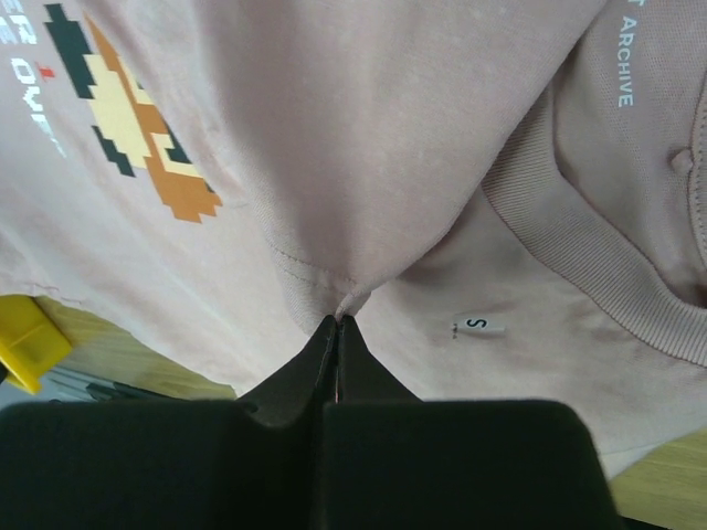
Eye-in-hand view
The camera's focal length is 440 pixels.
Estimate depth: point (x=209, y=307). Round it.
27 cm.
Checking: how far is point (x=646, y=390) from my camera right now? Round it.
14 cm.
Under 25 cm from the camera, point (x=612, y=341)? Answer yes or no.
Yes.
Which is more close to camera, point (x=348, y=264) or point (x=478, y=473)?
Point (x=478, y=473).
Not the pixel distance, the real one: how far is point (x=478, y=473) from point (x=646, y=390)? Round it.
14 cm.
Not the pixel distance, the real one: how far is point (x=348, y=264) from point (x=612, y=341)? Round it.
9 cm.
